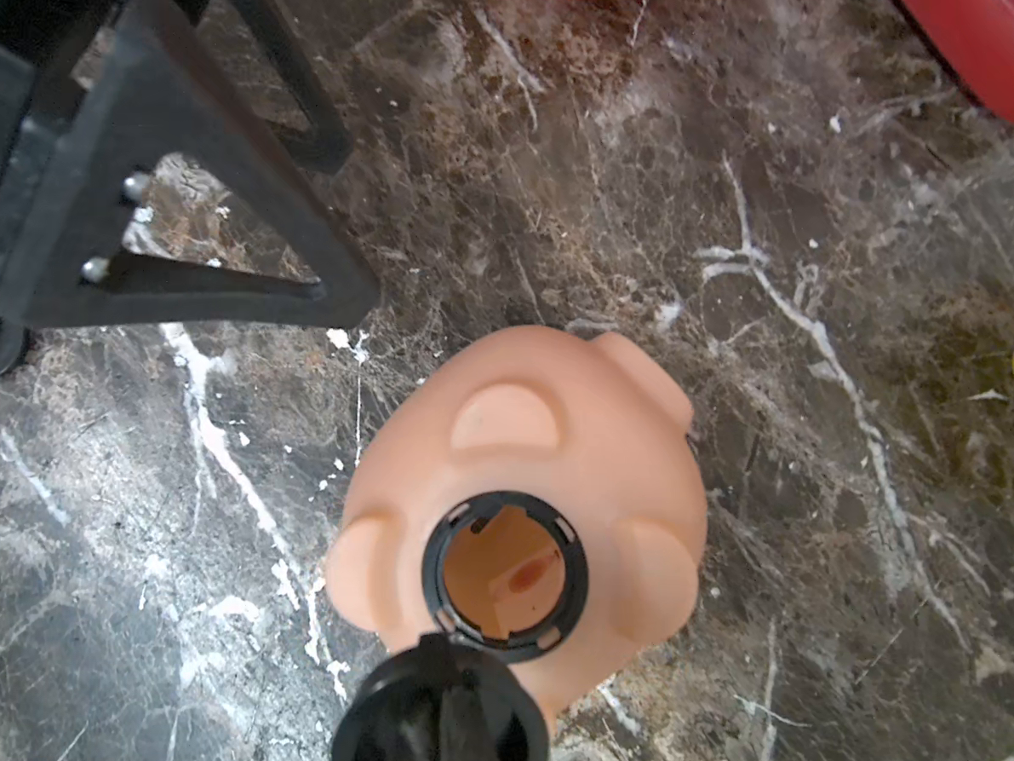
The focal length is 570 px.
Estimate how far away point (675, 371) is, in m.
0.26
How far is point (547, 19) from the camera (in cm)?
27.1
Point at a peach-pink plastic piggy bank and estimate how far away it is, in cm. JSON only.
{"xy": [524, 529], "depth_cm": 15.9}
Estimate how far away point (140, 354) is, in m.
0.25
